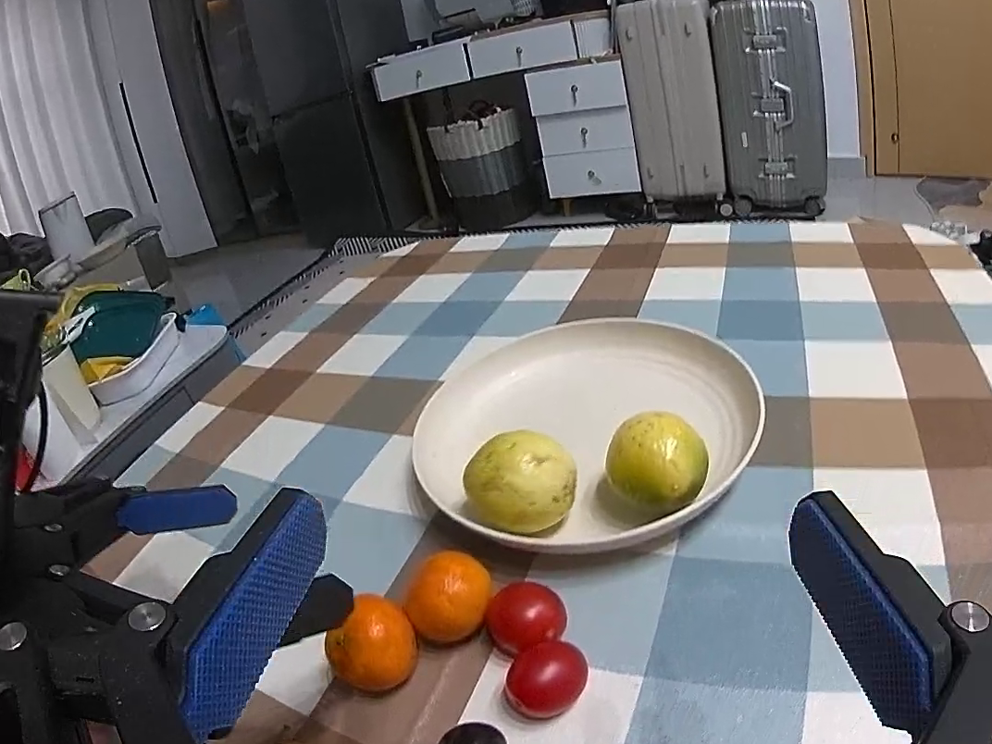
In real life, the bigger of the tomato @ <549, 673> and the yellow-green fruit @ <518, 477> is the yellow-green fruit.
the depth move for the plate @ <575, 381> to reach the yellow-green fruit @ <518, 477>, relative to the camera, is closer
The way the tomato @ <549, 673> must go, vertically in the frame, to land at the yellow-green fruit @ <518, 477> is up.
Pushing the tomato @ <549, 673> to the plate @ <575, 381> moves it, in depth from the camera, farther
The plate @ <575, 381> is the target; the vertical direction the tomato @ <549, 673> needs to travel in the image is up.
